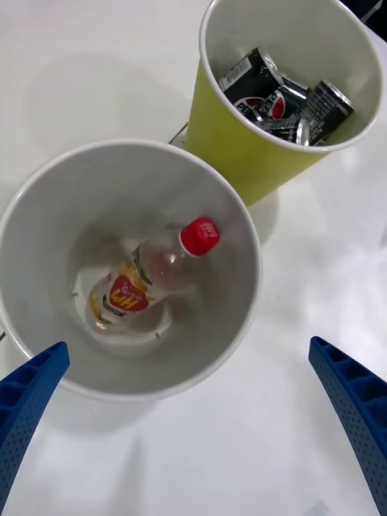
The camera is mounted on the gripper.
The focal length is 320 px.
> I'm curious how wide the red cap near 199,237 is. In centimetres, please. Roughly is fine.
4 centimetres wide.
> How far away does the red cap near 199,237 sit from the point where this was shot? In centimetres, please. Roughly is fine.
It's roughly 30 centimetres from the lens.
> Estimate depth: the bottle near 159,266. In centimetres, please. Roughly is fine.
It's roughly 32 centimetres from the lens.
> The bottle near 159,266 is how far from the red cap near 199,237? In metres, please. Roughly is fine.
That's roughly 0.05 metres.
